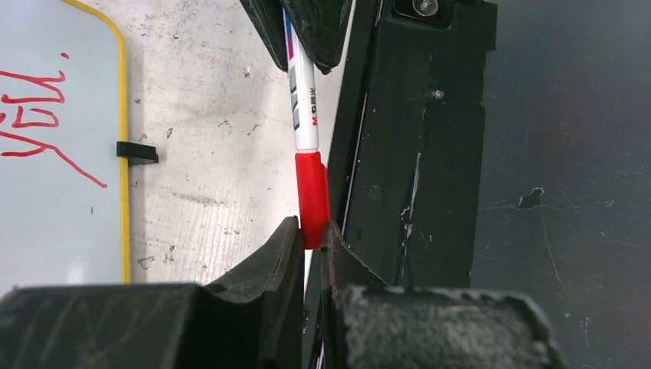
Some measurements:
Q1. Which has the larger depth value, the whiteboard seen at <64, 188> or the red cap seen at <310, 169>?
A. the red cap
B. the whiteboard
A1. B

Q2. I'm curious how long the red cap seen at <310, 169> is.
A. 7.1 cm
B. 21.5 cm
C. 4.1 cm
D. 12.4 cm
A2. C

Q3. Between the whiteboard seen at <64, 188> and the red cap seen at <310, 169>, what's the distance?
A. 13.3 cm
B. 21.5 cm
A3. B

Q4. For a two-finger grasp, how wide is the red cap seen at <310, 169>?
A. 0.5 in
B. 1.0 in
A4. A

